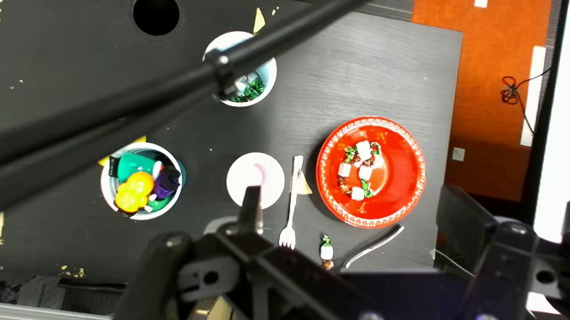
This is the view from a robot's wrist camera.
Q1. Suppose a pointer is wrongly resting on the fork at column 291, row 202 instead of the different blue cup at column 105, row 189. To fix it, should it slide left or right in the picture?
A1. left

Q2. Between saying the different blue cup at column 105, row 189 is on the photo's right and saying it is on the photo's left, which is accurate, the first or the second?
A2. the second

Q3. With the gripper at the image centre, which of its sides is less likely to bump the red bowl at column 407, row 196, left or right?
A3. left

